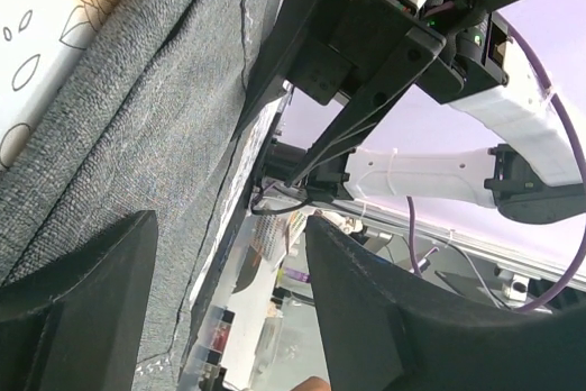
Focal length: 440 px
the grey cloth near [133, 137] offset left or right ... Left: 2.7 centimetres
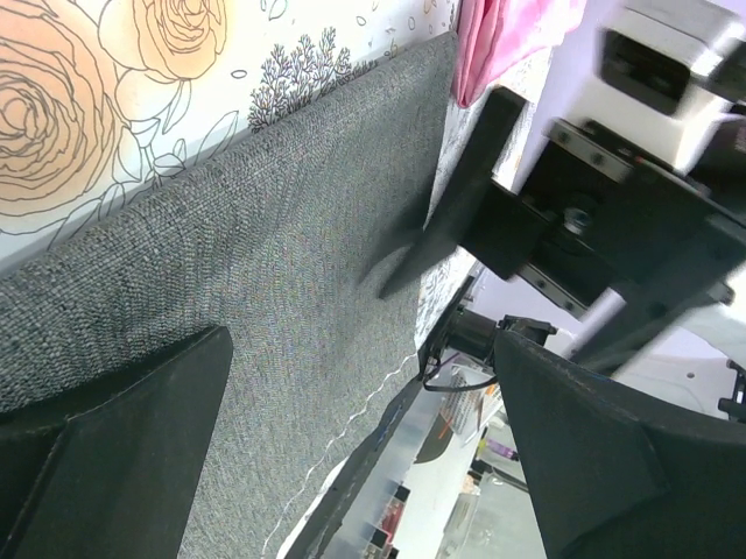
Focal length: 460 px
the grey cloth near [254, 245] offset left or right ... Left: 3.4 centimetres
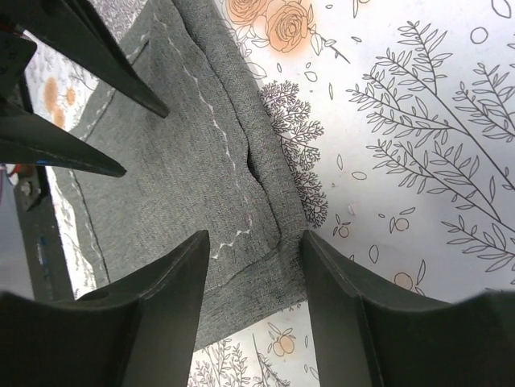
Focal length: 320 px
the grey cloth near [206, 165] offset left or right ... Left: 3.4 centimetres
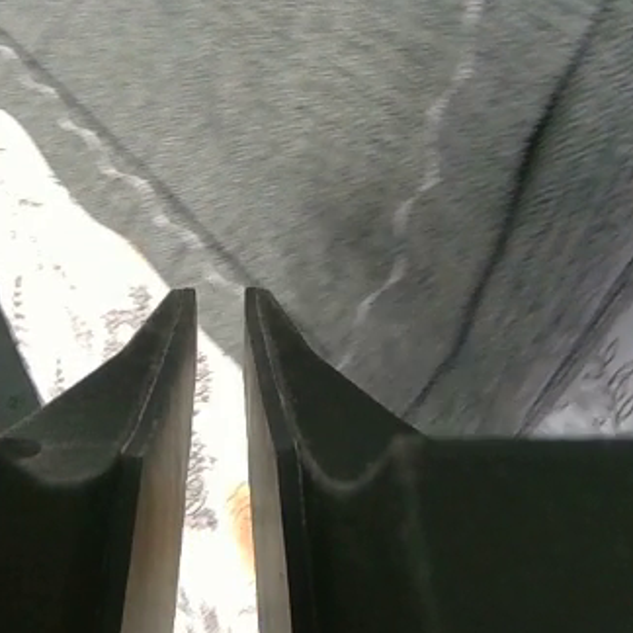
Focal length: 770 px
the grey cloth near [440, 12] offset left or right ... Right: 4.0 centimetres
